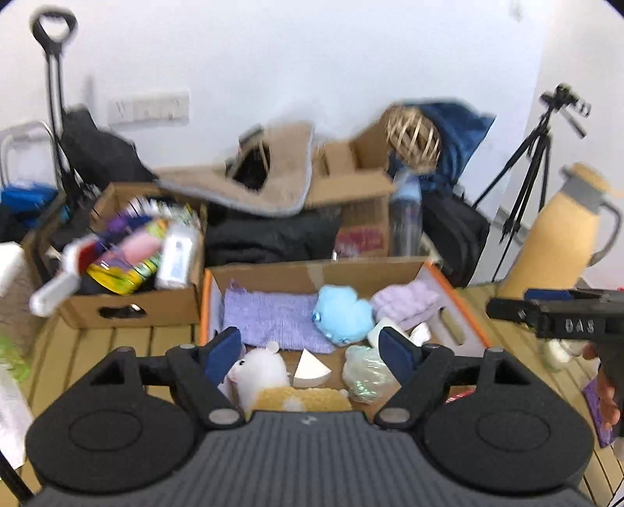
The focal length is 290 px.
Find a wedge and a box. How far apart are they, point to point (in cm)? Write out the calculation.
Wedge: at (310, 369), depth ≈ 30.8 cm
Box: at (446, 300), depth ≈ 37.8 cm
Difference across the image ≈ 20.2 cm
Depth difference = 37.8 − 30.8 = 7.0 cm
Distance = √(difference across the image² + depth difference²) = √(20.2² + 7.0²) = 21.4 cm
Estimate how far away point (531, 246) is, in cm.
40.1
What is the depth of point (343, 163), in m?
0.744
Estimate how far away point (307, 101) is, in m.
0.757
